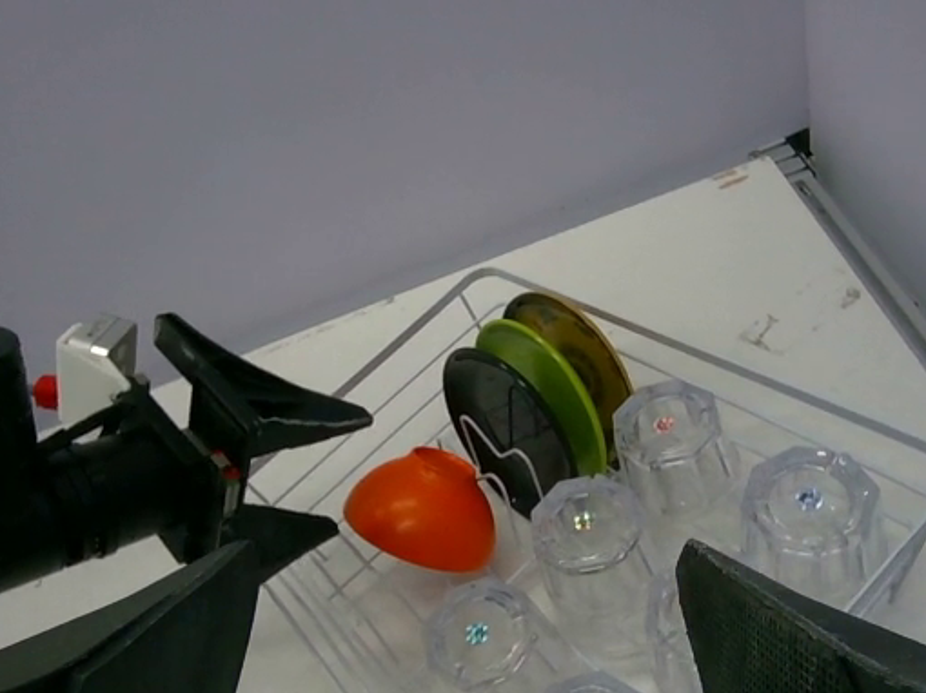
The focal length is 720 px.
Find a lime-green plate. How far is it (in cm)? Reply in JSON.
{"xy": [509, 340], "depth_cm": 50.5}
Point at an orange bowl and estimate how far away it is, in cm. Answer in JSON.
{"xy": [420, 507], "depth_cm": 46.7}
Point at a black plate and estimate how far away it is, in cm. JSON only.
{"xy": [487, 390], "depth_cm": 50.9}
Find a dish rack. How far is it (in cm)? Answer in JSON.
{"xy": [358, 606], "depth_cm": 57.9}
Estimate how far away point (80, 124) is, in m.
0.718
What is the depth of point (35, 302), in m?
0.872
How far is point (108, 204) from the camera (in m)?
0.784
